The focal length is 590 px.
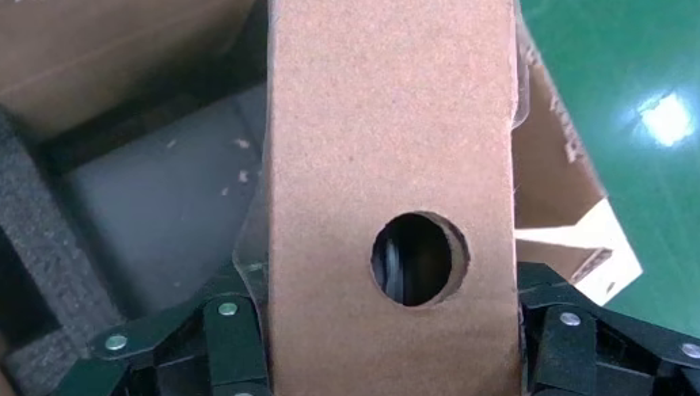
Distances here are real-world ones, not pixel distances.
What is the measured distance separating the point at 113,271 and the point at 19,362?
134mm

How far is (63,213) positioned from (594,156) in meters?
0.550

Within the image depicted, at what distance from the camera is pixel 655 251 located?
27.35 inches

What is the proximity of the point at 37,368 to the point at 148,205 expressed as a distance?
180 millimetres

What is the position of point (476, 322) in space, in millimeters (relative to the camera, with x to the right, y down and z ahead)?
(25, 24, 115)

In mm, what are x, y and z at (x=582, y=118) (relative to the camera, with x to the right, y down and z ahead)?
(261, -89, 672)

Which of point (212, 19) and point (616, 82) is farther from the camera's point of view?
point (616, 82)

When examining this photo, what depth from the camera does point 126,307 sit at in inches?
21.23

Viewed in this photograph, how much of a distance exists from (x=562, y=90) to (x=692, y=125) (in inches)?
7.07

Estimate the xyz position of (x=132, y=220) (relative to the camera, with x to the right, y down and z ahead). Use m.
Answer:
(-0.202, 0.021, 0.544)

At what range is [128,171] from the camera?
1.782 ft

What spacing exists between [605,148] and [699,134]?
0.430 ft

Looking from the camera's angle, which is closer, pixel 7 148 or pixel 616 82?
pixel 7 148

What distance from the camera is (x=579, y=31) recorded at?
671mm

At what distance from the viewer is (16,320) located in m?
0.473

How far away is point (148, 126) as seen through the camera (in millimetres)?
570

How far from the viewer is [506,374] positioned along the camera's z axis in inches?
4.51

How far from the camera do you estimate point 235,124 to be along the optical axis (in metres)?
0.572

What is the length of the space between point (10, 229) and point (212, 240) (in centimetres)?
18.7

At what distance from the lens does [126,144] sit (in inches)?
22.15
